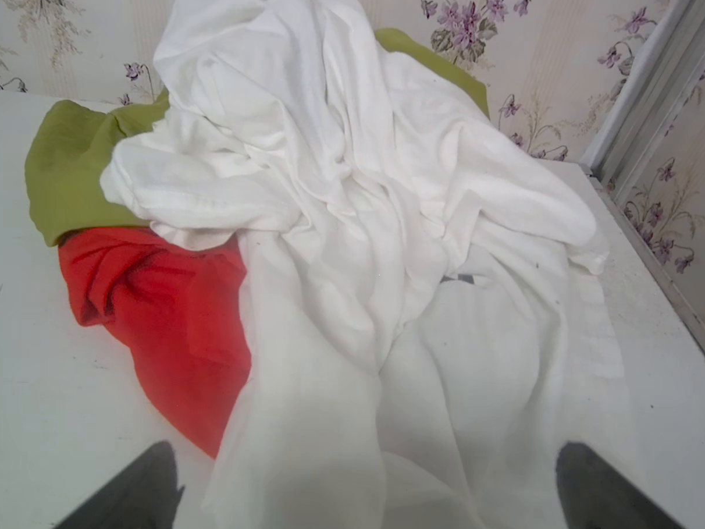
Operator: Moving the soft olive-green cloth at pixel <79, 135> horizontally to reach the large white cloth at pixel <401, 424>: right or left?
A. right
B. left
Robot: A
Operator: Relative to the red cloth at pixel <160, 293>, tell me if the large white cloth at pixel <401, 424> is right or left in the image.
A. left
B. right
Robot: B
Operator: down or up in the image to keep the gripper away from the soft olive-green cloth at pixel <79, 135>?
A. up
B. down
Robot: B
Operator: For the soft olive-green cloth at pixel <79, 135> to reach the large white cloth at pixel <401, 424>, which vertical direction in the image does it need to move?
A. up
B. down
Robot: B
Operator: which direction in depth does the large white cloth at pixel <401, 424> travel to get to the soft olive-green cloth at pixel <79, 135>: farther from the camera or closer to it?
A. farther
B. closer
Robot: A
